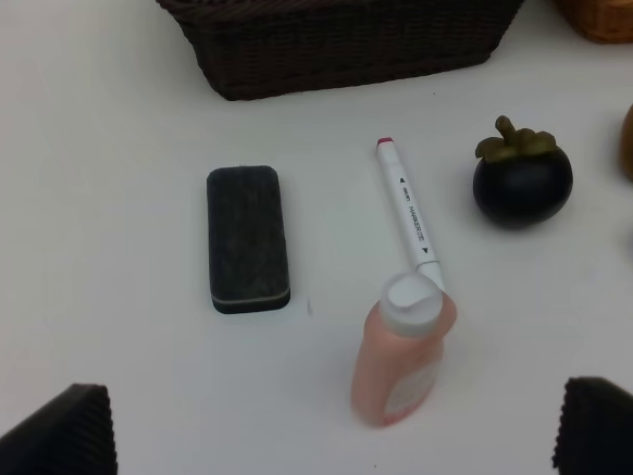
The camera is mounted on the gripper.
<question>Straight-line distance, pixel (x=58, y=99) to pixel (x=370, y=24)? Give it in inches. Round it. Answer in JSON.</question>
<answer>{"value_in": 10}</answer>
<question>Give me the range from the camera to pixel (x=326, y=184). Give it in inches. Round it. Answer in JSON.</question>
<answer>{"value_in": 20}</answer>
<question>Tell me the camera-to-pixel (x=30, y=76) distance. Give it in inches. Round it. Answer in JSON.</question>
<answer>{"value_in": 22}</answer>
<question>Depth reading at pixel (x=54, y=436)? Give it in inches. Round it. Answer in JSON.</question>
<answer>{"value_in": 4}</answer>
